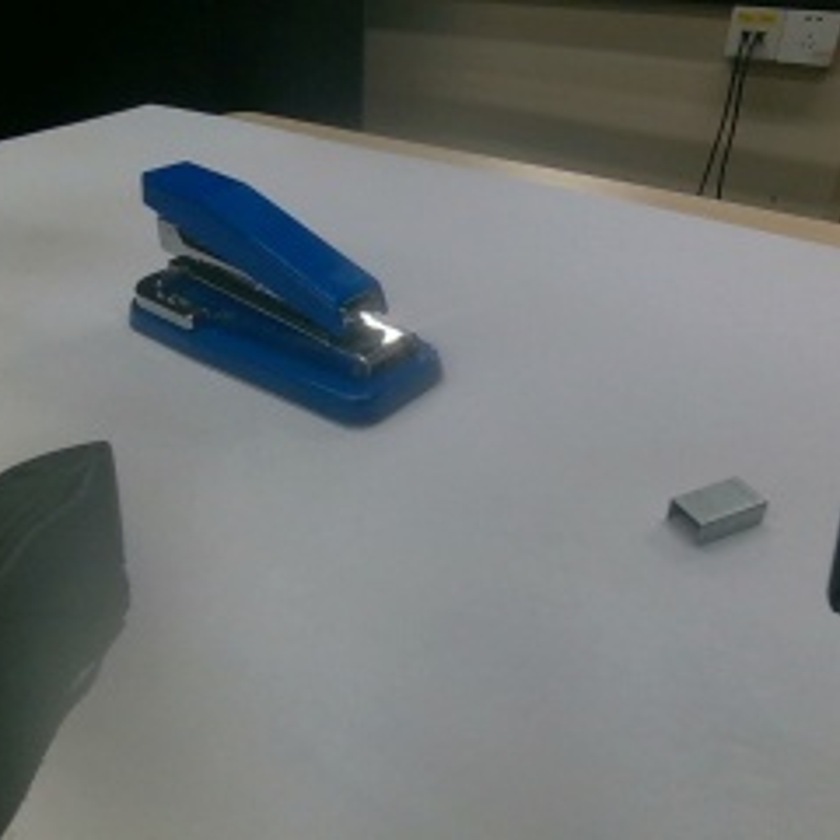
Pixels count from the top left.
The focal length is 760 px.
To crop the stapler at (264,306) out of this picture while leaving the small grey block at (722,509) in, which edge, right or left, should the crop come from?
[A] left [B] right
[A] left
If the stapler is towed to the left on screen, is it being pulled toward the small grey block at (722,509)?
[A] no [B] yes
[A] no
